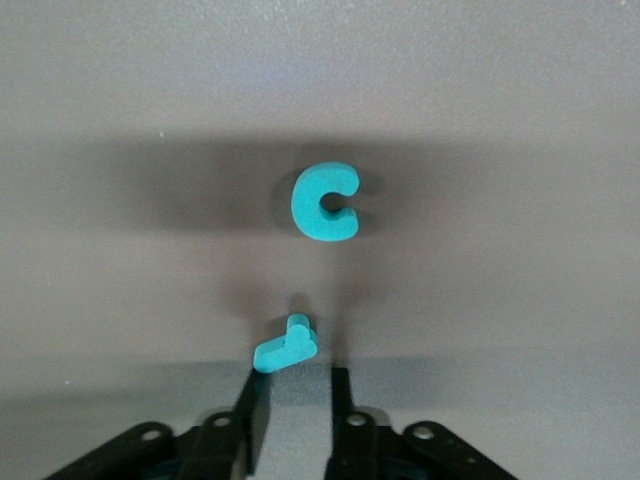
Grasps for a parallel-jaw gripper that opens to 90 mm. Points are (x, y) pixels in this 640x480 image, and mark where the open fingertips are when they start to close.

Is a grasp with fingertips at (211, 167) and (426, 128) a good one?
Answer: No

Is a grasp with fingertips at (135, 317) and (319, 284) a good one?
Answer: No

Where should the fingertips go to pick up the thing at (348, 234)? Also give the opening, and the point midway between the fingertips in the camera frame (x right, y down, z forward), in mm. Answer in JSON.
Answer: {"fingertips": [[259, 201], [387, 200]], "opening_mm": 42, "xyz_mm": [0, -14, 126]}

